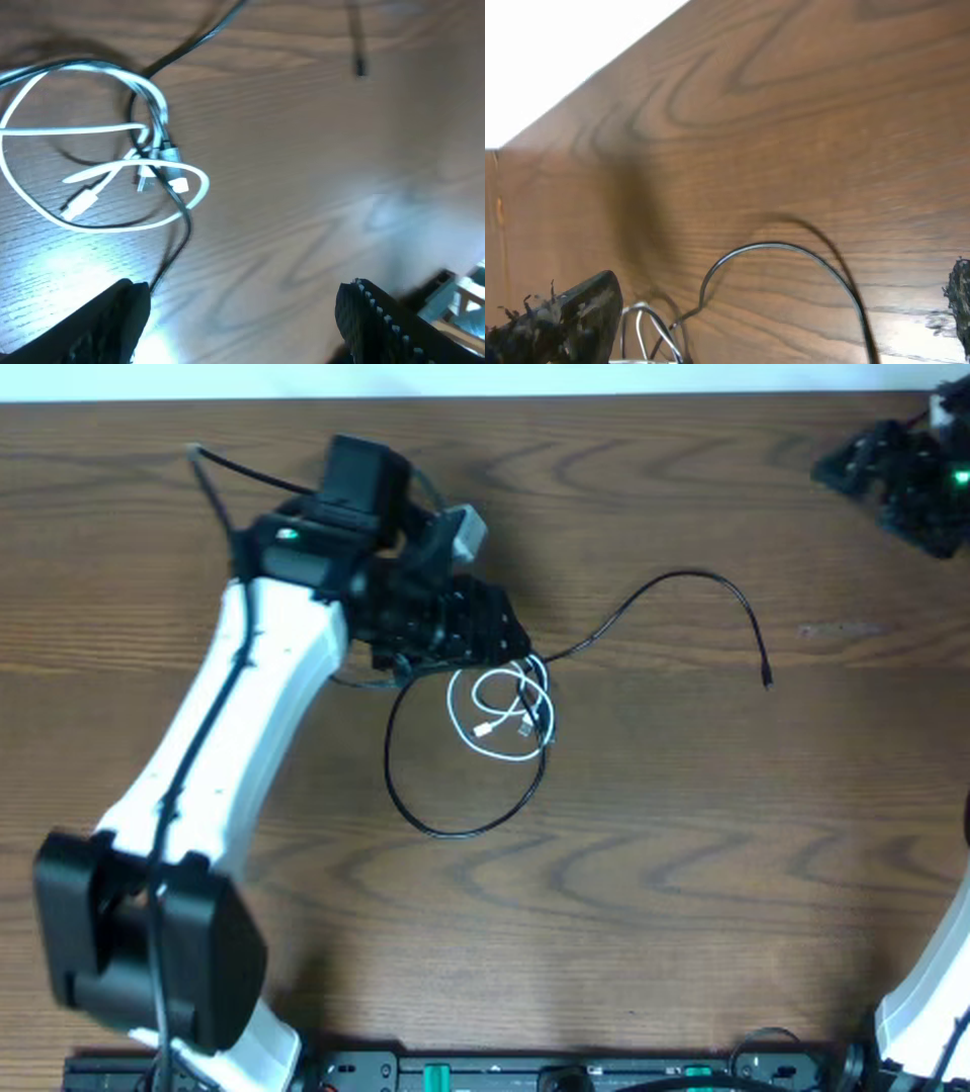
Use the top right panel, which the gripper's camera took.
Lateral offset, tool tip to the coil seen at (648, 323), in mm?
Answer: left 170 mm
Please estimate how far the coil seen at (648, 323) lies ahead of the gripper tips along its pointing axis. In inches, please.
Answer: ~9 in
